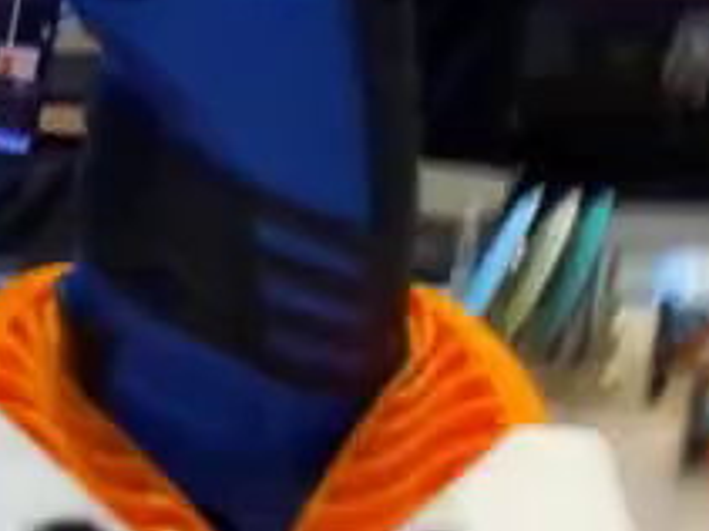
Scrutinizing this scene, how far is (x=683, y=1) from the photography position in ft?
7.751

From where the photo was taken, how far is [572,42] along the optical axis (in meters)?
2.989

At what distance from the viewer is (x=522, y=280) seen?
842 mm

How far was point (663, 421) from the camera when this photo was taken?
32.43 inches

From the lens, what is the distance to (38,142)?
1.057 meters

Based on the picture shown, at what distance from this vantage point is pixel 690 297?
36.90 inches

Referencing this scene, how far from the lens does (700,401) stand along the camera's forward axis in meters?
0.793
